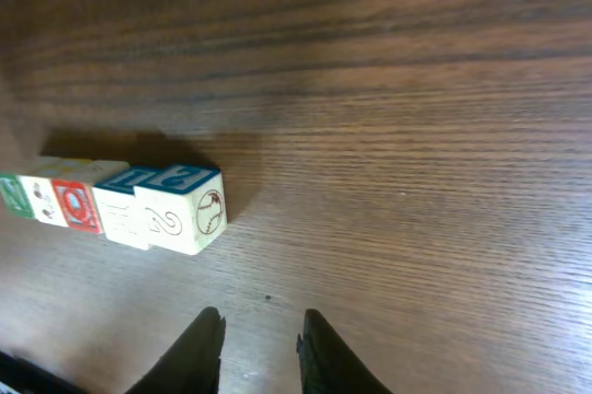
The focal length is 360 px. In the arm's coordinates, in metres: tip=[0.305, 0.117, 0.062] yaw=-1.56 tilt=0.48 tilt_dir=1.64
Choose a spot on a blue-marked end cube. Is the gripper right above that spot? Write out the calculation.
Blue-marked end cube: at (124, 185)
Where the gripper would land: (336, 213)
Gap right in the picture ≈ -0.098 m
Gap up in the picture ≈ 0.001 m
Picture right, in the arm's axes = (cos(yaw), sin(yaw)) = (cos(-1.56), sin(-1.56)) = (0.011, -1.000)
Picture up, in the arm's axes = (-sin(yaw), cos(yaw)) = (1.000, 0.011)
Move = gap right × picture right + gap up × picture up = -0.098 × (0.011, -1.000) + 0.001 × (1.000, 0.011) = (0.000, 0.098) m
Target = tip + move = (0.305, 0.117) + (0.000, 0.098) = (0.305, 0.215) m
Length of the move = √(0.000² + 0.098²) = 0.098 m
Lined up (within 0.02 m)? 0.098 ≥ 0.02, so no
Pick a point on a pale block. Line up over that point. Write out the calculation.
Pale block: at (180, 200)
Where the gripper would land: (336, 213)
Gap right in the picture ≈ -0.058 m
Gap up in the picture ≈ 0.006 m
Picture right, in the arm's axes = (cos(yaw), sin(yaw)) = (cos(-1.56), sin(-1.56)) = (0.011, -1.000)
Picture up, in the arm's axes = (-sin(yaw), cos(yaw)) = (1.000, 0.011)
Move = gap right × picture right + gap up × picture up = -0.058 × (0.011, -1.000) + 0.006 × (1.000, 0.011) = (0.005, 0.058) m
Target = tip + move = (0.305, 0.117) + (0.005, 0.058) = (0.310, 0.175) m
Length of the move = √(0.005² + 0.058²) = 0.058 m
Already lined up (within 0.02 m)? 0.058 ≥ 0.02, so no
